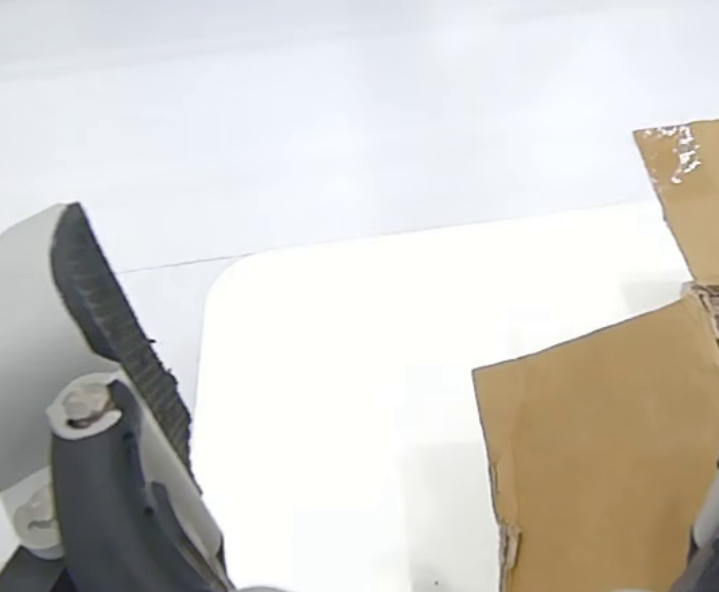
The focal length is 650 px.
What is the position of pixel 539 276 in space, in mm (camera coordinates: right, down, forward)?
(141, -15, 498)

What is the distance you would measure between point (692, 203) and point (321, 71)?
172.1cm

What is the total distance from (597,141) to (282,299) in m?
1.34

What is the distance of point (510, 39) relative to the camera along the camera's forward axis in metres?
1.90

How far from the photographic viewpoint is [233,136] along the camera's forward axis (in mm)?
1752

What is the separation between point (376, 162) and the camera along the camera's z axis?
1636mm

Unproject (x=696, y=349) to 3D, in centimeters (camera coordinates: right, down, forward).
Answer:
(15.3, 2.5, 28.1)

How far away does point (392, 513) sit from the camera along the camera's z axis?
0.41m

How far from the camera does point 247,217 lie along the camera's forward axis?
1568 millimetres

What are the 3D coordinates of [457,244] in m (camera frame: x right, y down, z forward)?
(0.080, -0.042, 0.526)

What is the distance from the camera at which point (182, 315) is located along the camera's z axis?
141.4cm

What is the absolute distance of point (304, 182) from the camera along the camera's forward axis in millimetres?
1615

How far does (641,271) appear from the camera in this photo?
0.49 metres

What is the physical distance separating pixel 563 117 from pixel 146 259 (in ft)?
3.66

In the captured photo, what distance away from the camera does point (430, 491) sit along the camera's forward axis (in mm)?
410

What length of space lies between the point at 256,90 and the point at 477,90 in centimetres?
64.2

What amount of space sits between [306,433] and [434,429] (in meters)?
0.08
